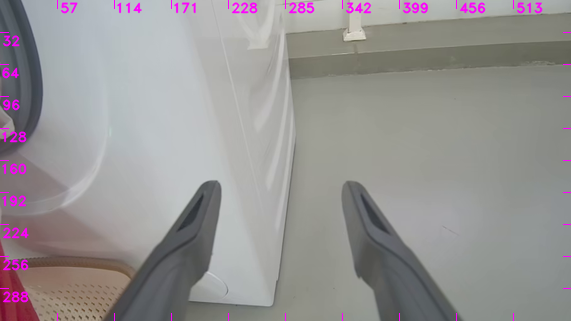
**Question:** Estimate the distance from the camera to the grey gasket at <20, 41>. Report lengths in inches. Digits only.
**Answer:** 8.6

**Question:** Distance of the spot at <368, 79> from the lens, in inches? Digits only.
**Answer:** 38.7

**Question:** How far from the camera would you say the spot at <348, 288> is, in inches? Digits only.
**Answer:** 18.2

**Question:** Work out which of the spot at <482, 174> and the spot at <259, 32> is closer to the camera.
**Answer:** spot at <259, 32>

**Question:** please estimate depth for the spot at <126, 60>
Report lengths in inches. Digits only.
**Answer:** 8.0

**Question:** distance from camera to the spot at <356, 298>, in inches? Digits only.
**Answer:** 17.8

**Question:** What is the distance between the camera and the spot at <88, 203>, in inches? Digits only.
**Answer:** 12.1

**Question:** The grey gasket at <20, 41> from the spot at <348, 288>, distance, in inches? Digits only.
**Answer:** 18.8

